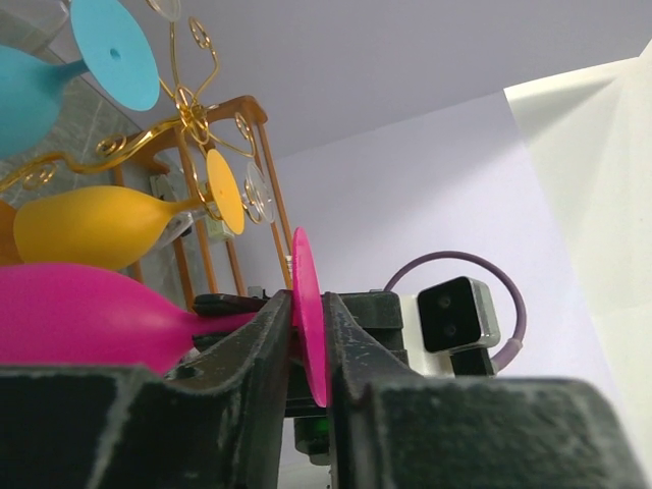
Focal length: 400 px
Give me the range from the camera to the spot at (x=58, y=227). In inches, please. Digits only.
12.2
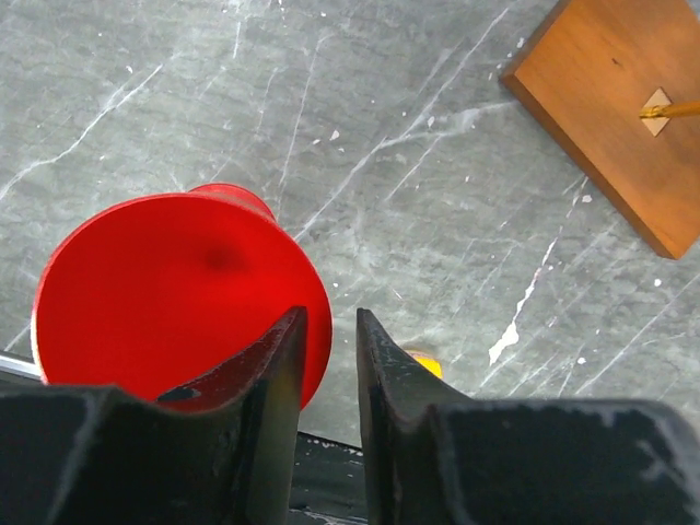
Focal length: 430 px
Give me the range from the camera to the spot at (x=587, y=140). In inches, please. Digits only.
11.8
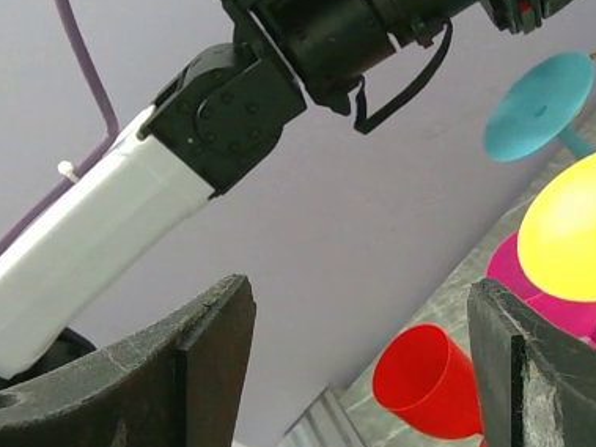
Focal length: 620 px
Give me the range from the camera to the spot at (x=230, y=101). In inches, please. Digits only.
12.9
